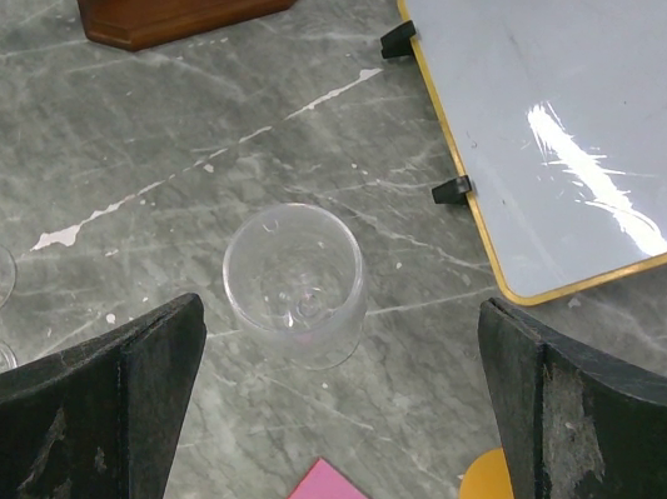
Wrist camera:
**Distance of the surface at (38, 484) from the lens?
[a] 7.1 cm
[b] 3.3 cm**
[a] 7.1 cm

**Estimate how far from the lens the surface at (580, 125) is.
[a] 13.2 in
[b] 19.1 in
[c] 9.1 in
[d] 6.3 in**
[a] 13.2 in

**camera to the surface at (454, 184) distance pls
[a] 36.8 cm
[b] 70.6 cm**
[a] 36.8 cm

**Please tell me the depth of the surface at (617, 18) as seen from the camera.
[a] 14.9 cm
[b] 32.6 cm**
[b] 32.6 cm

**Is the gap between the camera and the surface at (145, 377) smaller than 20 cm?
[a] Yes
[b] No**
[a] Yes

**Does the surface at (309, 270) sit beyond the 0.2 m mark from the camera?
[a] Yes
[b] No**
[a] Yes

